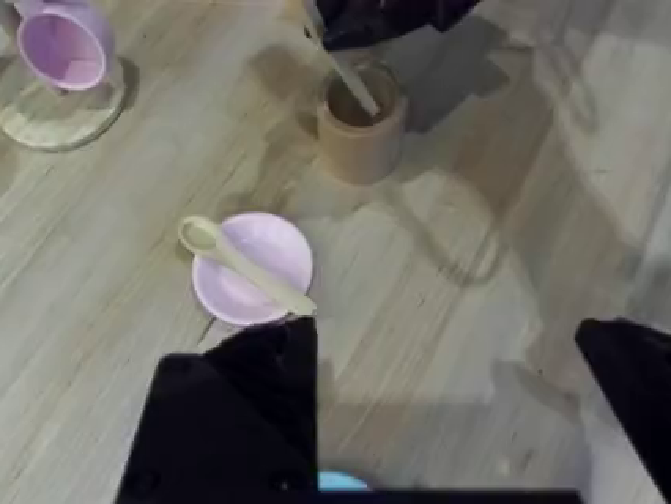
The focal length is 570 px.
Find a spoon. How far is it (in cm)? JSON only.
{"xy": [205, 241], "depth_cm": 38.1}
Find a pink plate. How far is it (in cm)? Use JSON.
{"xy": [268, 238], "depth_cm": 38.6}
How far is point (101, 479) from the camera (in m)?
0.347
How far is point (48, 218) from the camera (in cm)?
40.8
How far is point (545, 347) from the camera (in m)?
0.358
